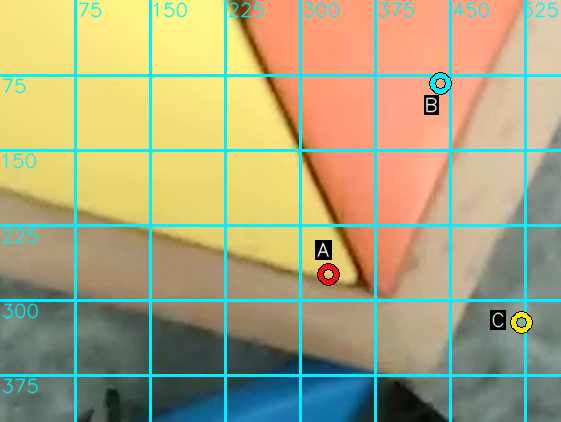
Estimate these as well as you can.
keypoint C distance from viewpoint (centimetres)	11
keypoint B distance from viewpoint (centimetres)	9
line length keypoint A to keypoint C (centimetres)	3
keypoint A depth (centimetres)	10
